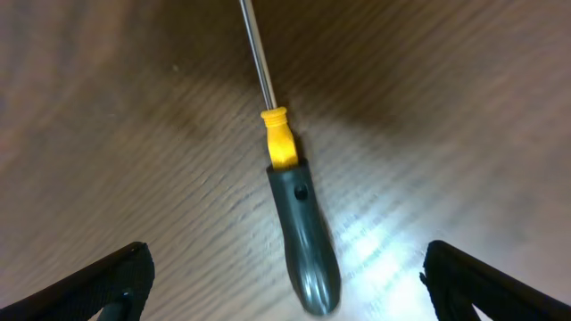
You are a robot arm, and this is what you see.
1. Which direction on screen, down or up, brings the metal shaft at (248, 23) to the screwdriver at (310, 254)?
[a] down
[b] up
a
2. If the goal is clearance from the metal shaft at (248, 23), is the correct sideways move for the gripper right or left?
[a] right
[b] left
a
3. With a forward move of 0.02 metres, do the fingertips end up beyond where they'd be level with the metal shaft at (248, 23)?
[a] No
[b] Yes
a
